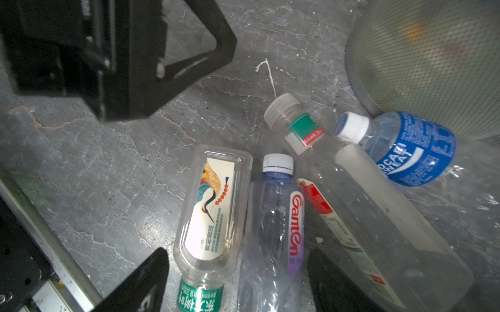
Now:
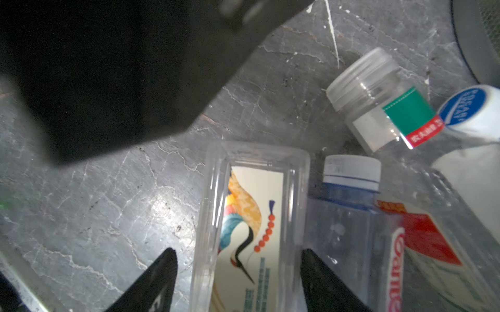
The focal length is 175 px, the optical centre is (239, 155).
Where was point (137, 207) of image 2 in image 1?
[141, 199]
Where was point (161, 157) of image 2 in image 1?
[159, 164]
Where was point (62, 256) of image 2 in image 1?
[86, 235]
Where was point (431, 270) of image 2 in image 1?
[329, 224]
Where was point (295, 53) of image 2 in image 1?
[249, 95]
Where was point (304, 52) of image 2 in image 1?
[254, 95]
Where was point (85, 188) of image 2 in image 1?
[106, 186]
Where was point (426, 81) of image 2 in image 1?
[334, 110]
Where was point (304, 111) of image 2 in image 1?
[255, 131]
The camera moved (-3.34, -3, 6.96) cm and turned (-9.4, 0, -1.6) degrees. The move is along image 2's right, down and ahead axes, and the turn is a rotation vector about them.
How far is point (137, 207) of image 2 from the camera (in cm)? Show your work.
Same point in image 1: (141, 199)
Lens distortion: small
With the camera's turn undone = (141, 199) rotated by (9.4, 0, 1.6) degrees = (143, 167)
Parallax in y = 167 - 207 = -40 px
Pixels from centre = 167 - 155 = 12 px
Depth = (focal length * move down - pixels from centre * move ahead) / parallax = (175 * (-3) - 12 * 6.96) / (-40) = (-525 - 83.52) / (-40) = -608.52 / (-40) = 15.2 cm
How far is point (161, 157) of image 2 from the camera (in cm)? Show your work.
Same point in image 1: (159, 164)
Lens distortion: small
With the camera's turn undone = (159, 164) rotated by (9.4, 0, 1.6) degrees = (159, 133)
Parallax in y = 133 - 157 = -24 px
Pixels from centre = 133 - 155 = -22 px
Depth = (focal length * move down - pixels from centre * move ahead) / parallax = (175 * (-3) - (-22) * 6.96) / (-24) = (-525 - (-153.12)) / (-24) = -371.88 / (-24) = 15.5 cm
